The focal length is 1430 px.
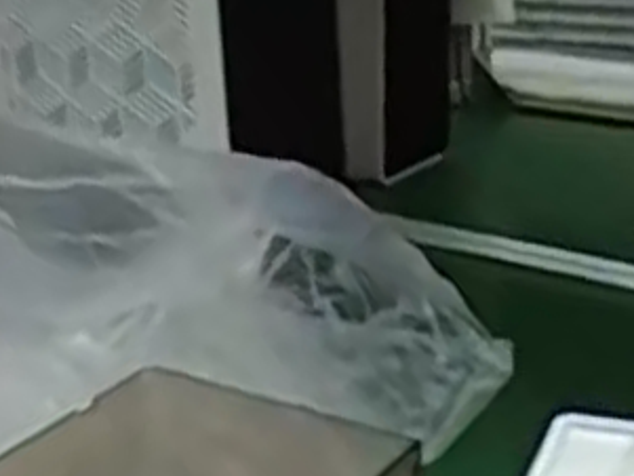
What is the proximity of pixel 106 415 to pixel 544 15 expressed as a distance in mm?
1251

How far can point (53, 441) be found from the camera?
66.3cm

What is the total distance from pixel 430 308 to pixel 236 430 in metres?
0.111

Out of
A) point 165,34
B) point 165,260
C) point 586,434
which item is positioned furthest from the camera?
point 165,34

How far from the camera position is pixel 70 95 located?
97.6 cm

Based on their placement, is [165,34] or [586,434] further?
[165,34]

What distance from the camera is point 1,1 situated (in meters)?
0.995

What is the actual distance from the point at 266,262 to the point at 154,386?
77 mm

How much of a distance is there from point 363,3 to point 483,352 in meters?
0.712

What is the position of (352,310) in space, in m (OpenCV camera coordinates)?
(0.017, 0.035, 0.690)

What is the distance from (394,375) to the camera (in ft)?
2.293

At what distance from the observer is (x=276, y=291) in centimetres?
69.9

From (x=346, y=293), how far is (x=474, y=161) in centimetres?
103.9

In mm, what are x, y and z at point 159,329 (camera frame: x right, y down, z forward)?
(-78, 45, 702)

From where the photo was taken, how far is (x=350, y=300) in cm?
68.7

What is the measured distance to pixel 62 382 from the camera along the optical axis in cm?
64.3

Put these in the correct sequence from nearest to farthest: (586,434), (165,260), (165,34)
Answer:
(586,434) < (165,260) < (165,34)

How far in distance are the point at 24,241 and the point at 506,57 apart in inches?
47.29

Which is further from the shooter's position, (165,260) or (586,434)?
(165,260)

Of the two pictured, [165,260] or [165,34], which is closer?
[165,260]

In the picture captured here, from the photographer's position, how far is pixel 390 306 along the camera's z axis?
70.7 centimetres

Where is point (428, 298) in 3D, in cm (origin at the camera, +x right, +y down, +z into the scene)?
(5.4, 2.9, 69.4)

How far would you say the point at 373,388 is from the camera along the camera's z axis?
70.0 centimetres
